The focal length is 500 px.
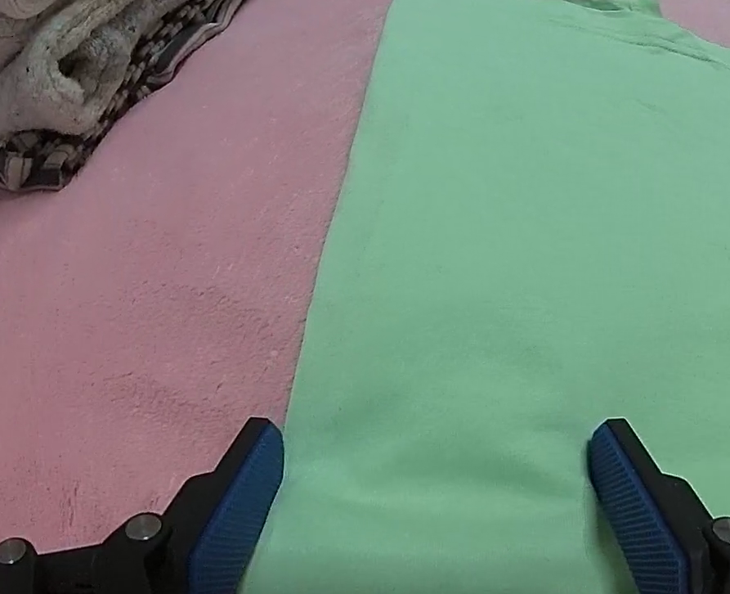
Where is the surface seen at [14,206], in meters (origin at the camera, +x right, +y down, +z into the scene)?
(-0.154, -0.038, 0.176)

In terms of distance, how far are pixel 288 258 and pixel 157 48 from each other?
15.4 centimetres

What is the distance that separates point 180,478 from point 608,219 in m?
0.139

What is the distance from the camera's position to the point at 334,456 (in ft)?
0.345

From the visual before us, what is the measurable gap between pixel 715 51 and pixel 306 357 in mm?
264

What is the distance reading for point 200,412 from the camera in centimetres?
12.0

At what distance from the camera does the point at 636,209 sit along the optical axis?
0.457 ft

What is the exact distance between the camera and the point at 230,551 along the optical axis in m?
0.079

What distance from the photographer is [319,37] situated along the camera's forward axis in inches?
8.79

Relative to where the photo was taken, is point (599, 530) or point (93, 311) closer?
point (599, 530)

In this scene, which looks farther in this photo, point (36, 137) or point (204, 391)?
point (36, 137)

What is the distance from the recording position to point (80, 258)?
15.5 cm

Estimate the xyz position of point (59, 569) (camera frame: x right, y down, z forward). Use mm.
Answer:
(-54, 45, 65)

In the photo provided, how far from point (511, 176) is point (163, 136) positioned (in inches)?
5.47

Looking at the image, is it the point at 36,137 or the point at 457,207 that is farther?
the point at 36,137

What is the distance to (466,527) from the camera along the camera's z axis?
0.304 feet

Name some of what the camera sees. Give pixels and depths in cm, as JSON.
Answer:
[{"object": "pink blanket", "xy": [64, 333], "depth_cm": 13.8}, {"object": "light green garment", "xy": [637, 251], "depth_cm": 13.1}]

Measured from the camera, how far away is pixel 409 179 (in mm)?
148
